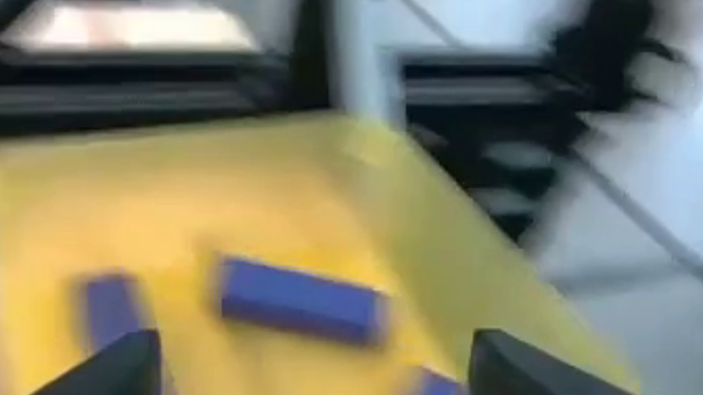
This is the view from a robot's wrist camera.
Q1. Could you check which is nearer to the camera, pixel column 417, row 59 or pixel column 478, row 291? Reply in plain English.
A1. Pixel column 478, row 291 is nearer.

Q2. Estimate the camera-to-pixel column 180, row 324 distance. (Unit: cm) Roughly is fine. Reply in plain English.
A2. It's about 28cm away.

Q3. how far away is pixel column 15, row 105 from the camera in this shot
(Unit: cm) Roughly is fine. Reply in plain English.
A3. Maybe 35cm.

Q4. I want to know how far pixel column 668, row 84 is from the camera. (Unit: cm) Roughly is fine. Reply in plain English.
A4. 54cm, roughly.

